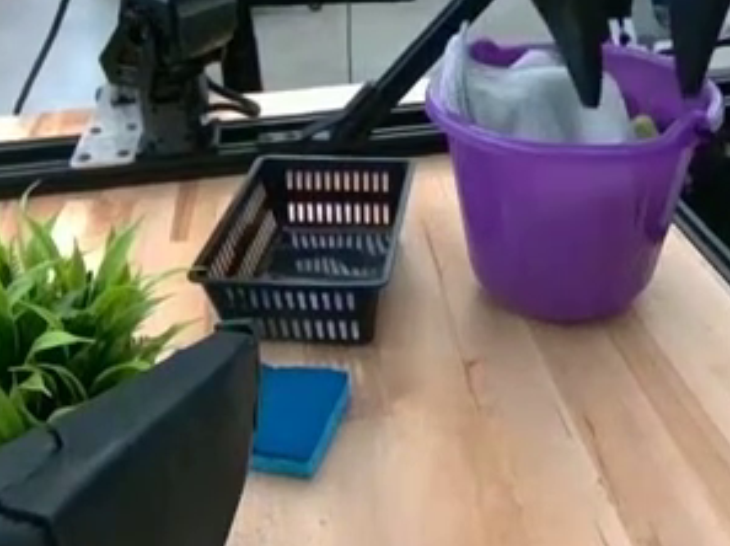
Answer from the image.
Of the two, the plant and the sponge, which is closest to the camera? plant
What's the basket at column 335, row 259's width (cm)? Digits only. 12.4
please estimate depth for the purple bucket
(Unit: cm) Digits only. 42.6
